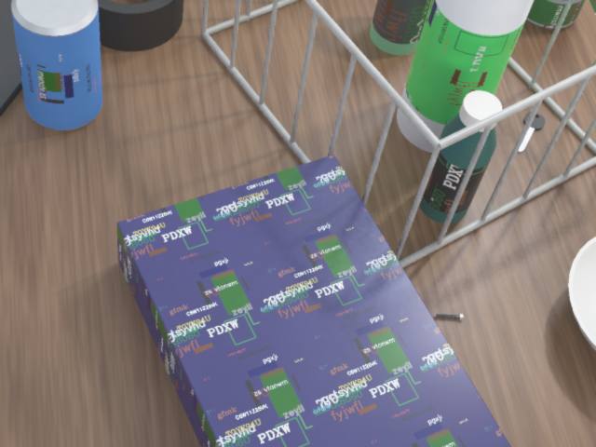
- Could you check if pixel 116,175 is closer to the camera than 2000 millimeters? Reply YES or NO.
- YES
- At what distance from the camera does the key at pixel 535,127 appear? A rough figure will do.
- Approx. 954 millimeters
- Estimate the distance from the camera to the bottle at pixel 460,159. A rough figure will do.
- Approx. 813 millimeters
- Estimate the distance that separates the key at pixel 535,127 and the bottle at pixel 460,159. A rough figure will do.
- Approx. 172 millimeters
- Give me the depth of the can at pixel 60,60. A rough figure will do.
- Approx. 814 millimeters
